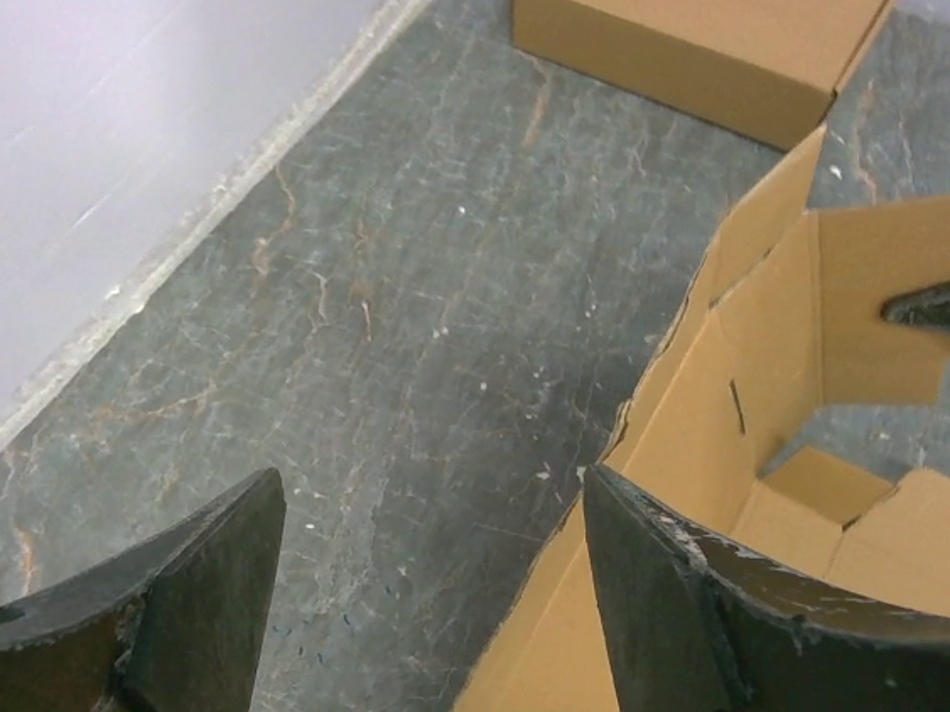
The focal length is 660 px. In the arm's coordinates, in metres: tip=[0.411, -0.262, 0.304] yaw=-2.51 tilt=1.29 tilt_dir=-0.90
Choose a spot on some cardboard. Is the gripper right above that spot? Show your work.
Cardboard: pixel (778, 336)
Where the gripper would land: (484, 607)
Error right in the picture ≈ 0.157 m
Error up in the picture ≈ 0.115 m
Picture right, in the arm's axes = (cos(yaw), sin(yaw)) = (cos(-2.51), sin(-2.51)) = (-0.807, -0.590)
Picture up, in the arm's axes = (-sin(yaw), cos(yaw)) = (0.590, -0.807)
Move = error right * picture right + error up * picture up = 0.157 * (-0.807, -0.590) + 0.115 * (0.590, -0.807) = (-0.059, -0.185) m
Target = tip + move = (0.411, -0.262) + (-0.059, -0.185) = (0.352, -0.447) m
Length of the move = sqrt((-0.059)^2 + (-0.185)^2) = 0.194 m
Lined up (within 0.02 m)? 0.194 >= 0.02, so no
